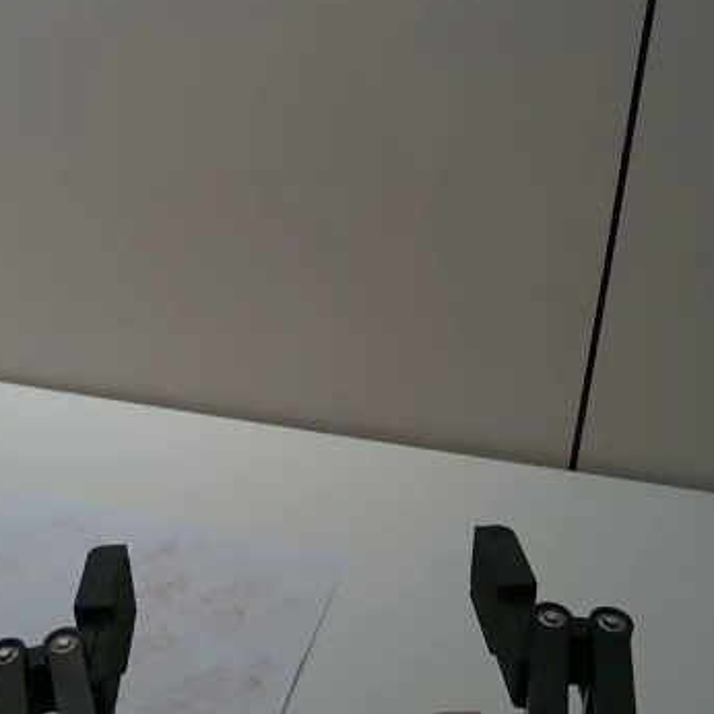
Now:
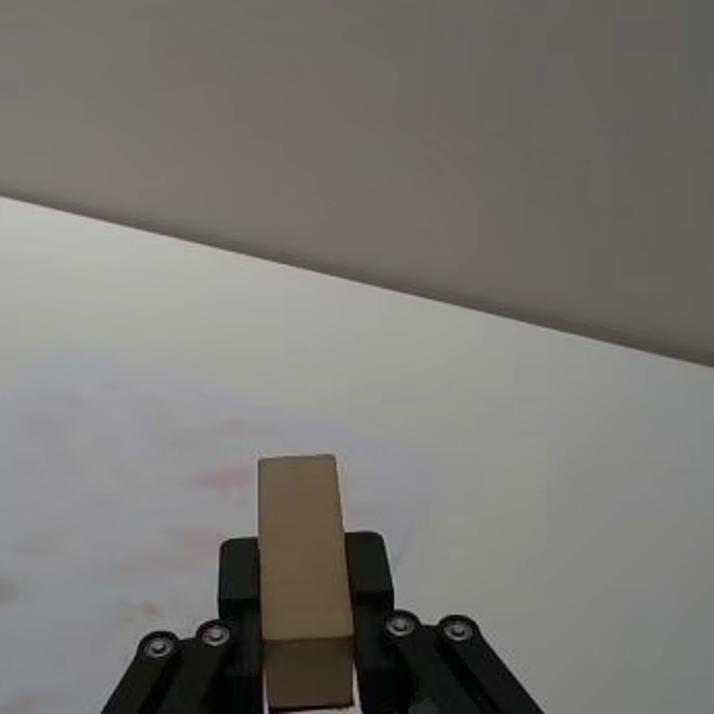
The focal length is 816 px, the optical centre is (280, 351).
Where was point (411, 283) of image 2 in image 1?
[302, 420]
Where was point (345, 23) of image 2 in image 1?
[233, 218]
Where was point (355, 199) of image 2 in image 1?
[250, 354]
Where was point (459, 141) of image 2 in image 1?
[329, 303]
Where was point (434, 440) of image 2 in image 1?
[332, 543]
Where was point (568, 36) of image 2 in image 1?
[402, 222]
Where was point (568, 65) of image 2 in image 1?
[405, 243]
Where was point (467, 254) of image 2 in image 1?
[345, 393]
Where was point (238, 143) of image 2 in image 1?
[149, 314]
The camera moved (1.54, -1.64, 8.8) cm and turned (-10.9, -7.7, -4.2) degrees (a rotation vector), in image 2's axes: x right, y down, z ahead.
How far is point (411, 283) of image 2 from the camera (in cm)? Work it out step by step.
In image 1: (302, 420)
Lens distortion: small
With the camera's turn undone = (302, 420) rotated by (10.9, 7.7, 4.2) degrees = (414, 270)
Shift in y = 270 - 283 = -13 px
Pixels from centre = 270 - 351 = -81 px
Depth = (focal length · move down - pixels from centre · move ahead) / shift = (816 · (-1.64) - (-81) · 8.8) / (-13) = (-1338.24 - (-712.8)) / (-13) = -625.44 / (-13) = 48.1 cm
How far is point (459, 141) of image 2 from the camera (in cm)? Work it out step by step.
In image 1: (329, 303)
Lens distortion: small
With the camera's turn undone = (329, 303) rotated by (10.9, 7.7, 4.2) degrees = (454, 149)
Shift in y = 149 - 141 = 8 px, too small to triangulate
Estimated depth ≈ 42.6 cm
